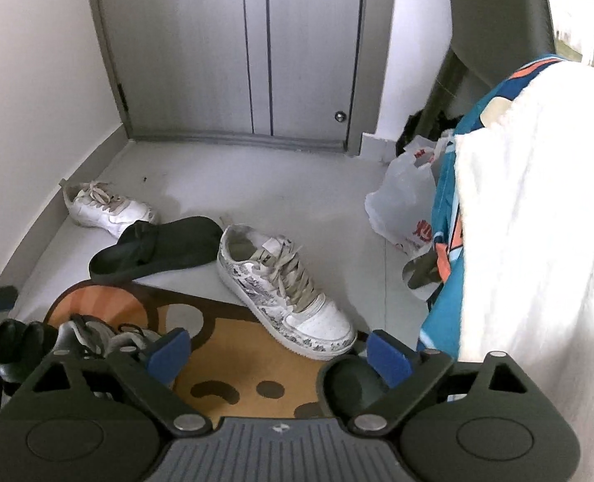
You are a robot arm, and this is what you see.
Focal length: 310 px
what depth is the spot at column 377, row 250 at
(A) 34.0 inches
(B) 24.1 inches

B

Need the farther of the spot at column 476, row 146 and the spot at column 232, row 43 from the camera.
(A) the spot at column 232, row 43
(B) the spot at column 476, row 146

A

What's the range from the camera to the spot at column 190, row 41?
(A) 24.9 inches
(B) 12.2 inches
(C) 50.9 inches

A

